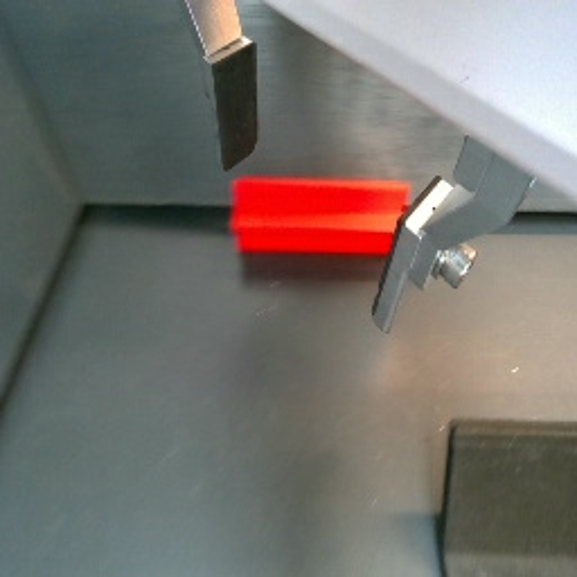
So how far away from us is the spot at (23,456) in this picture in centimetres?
16.2 centimetres or so.
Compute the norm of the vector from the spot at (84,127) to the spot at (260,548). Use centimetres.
21.6 centimetres
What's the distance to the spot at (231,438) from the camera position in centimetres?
Maybe 16.7 centimetres.
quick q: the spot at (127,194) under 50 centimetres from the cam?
yes
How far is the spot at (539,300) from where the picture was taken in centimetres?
Somewhere near 20.4 centimetres.
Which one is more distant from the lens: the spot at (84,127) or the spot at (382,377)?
The spot at (84,127).
